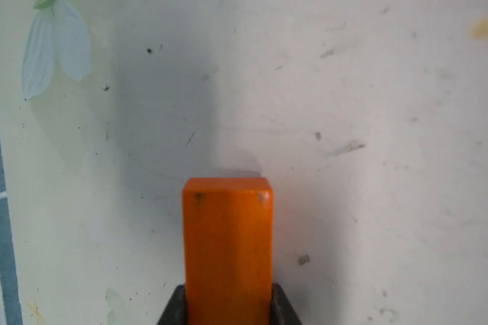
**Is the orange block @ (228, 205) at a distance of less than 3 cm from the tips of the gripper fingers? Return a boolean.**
false

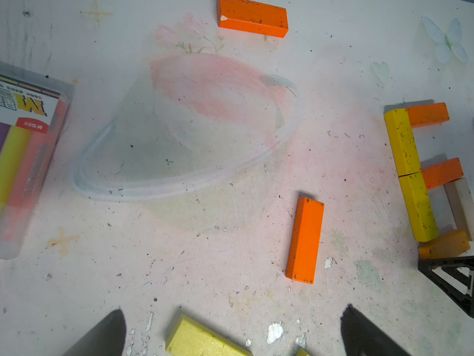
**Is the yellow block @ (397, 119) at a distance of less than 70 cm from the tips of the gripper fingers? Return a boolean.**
true

